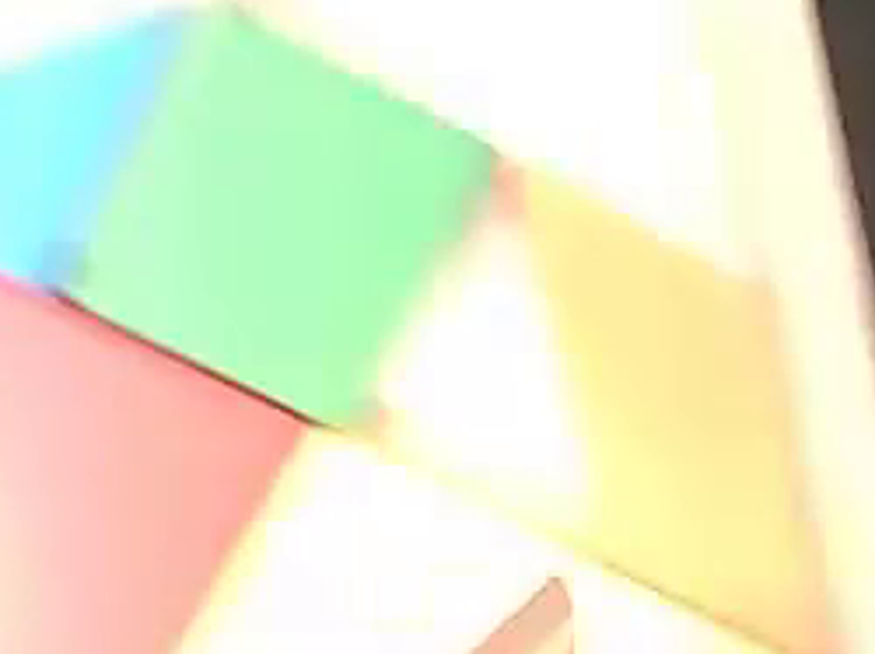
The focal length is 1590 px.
<question>Is the big red triangle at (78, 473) down or up from the green square, going by the image?</question>
<answer>down</answer>
<question>Which way across the photo must the big red triangle be dragged so that it reaches the green square? Answer right or left.</question>
<answer>right</answer>
<question>Based on the image, is the green square less than 0.07 m across?</question>
<answer>yes</answer>
